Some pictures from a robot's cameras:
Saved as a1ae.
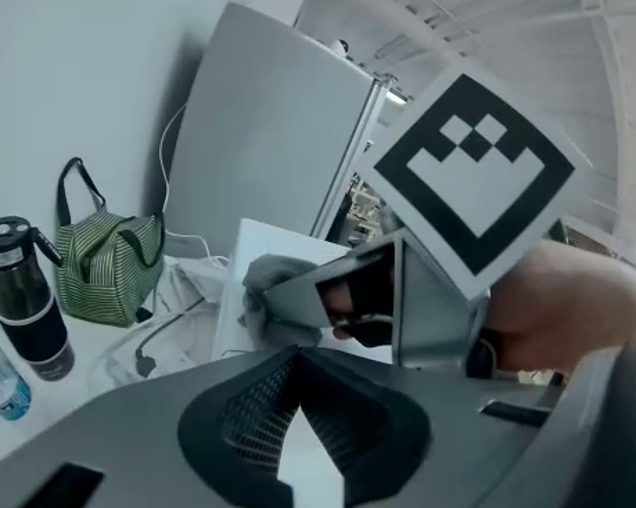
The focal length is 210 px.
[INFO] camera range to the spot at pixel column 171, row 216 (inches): 22
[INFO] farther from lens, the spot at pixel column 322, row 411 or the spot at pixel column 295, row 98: spot at pixel column 295, row 98
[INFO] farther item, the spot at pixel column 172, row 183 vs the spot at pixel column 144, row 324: spot at pixel column 172, row 183
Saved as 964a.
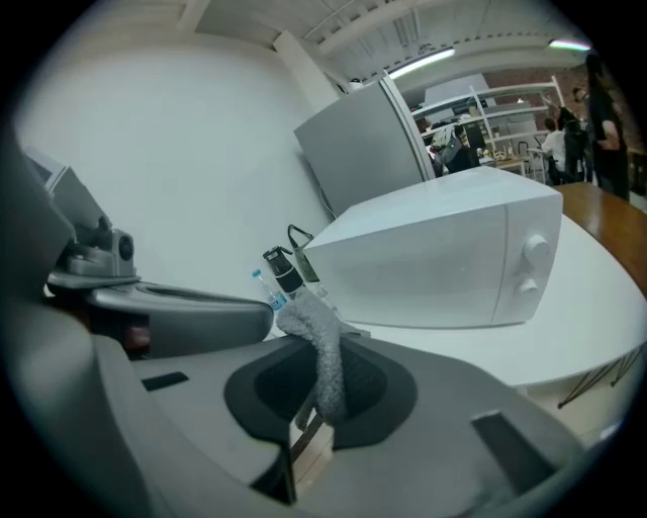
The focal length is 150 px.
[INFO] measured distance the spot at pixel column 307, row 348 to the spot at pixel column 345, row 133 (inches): 34
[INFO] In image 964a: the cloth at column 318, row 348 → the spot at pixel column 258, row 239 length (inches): 25
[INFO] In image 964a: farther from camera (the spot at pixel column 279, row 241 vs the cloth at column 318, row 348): spot at pixel column 279, row 241
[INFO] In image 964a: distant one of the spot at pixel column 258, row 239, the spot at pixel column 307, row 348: spot at pixel column 258, row 239
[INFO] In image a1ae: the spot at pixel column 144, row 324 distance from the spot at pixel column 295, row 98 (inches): 26
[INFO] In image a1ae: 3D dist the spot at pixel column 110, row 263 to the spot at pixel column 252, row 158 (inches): 18
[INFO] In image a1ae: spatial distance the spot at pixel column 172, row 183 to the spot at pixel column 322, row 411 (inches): 26
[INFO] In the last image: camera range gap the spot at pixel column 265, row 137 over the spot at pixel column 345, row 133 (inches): 4
